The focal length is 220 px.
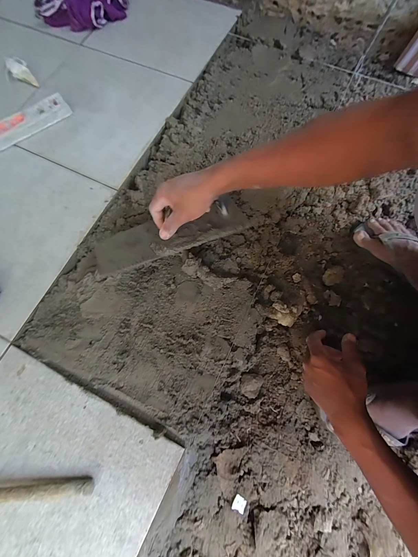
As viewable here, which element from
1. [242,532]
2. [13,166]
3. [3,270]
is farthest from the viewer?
[13,166]

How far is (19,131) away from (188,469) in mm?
884

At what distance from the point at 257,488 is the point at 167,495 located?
0.174 m

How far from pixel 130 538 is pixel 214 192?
57.7 cm

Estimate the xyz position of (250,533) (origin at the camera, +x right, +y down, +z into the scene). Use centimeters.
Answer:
(7.7, 47.1, 40.0)

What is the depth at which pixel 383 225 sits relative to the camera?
0.520 metres

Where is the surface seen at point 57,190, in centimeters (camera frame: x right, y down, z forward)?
(-37.9, -22.1, 54.0)

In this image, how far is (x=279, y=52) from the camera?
64.4 cm

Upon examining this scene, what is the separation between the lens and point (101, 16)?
2.186ft

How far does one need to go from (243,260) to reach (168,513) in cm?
48.6

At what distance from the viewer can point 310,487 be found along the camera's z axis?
42.5 cm

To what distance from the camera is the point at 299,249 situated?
535mm

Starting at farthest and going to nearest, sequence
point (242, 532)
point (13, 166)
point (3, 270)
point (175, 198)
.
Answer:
point (13, 166)
point (3, 270)
point (242, 532)
point (175, 198)

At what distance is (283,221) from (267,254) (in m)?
0.101

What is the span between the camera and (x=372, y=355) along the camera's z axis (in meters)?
0.482

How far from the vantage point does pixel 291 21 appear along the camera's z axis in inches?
26.83

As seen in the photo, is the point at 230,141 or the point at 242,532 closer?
the point at 242,532

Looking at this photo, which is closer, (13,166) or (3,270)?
(3,270)

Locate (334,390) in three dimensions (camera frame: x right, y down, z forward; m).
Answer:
(0.188, 0.168, 0.322)

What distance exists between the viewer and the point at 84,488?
0.356m

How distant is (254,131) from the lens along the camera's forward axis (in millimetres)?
570

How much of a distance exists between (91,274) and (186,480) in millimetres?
438

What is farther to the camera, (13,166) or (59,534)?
(13,166)
